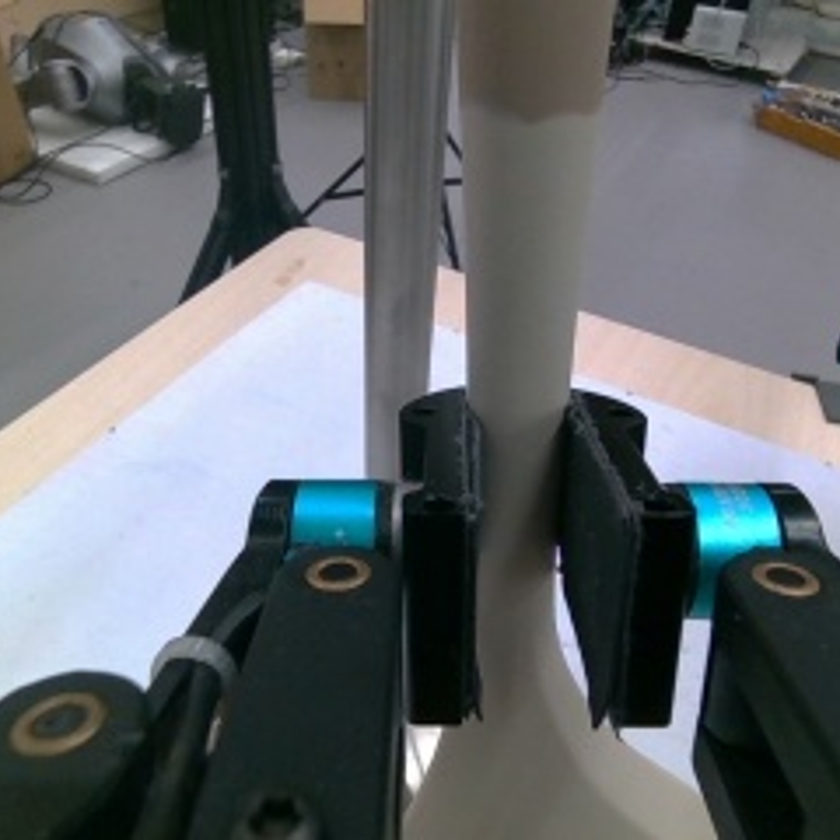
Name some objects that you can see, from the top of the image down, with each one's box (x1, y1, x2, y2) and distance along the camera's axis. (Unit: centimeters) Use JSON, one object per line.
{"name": "silver metal pole", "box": [364, 0, 455, 480], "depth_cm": 15.7}
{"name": "black tripod", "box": [168, 0, 304, 301], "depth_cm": 133.9}
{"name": "cardboard box", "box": [304, 24, 368, 102], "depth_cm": 254.0}
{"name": "black cable", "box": [133, 662, 224, 840], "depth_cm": 6.2}

